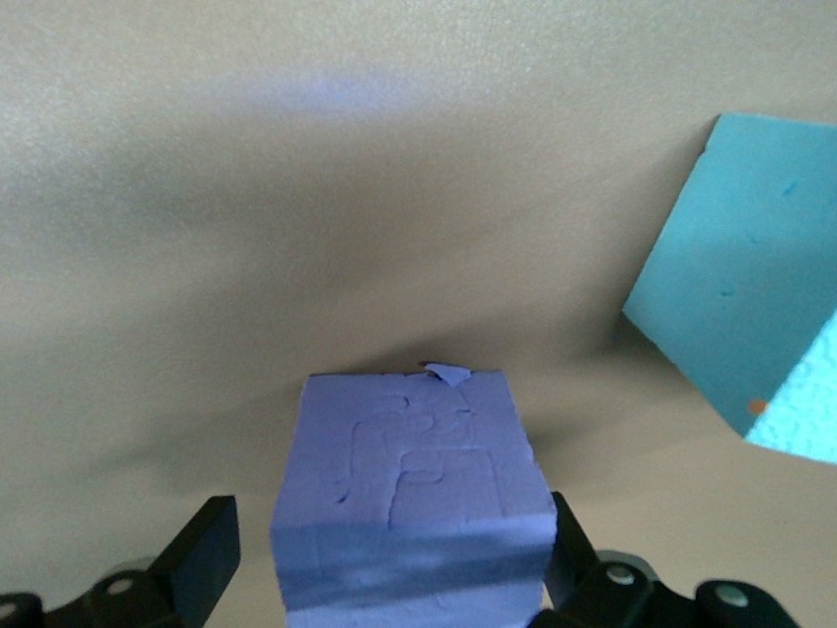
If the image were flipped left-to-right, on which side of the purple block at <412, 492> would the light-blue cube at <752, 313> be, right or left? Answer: left
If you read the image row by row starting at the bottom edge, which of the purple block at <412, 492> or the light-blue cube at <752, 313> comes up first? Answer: the purple block
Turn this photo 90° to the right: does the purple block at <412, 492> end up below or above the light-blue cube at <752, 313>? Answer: above
